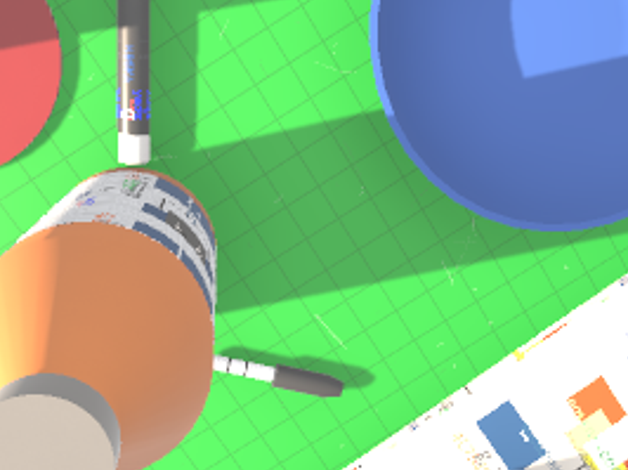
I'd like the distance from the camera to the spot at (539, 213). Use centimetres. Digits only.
38.6
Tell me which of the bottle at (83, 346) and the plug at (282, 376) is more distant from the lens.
plug
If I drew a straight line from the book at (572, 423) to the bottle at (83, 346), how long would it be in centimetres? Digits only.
27.3
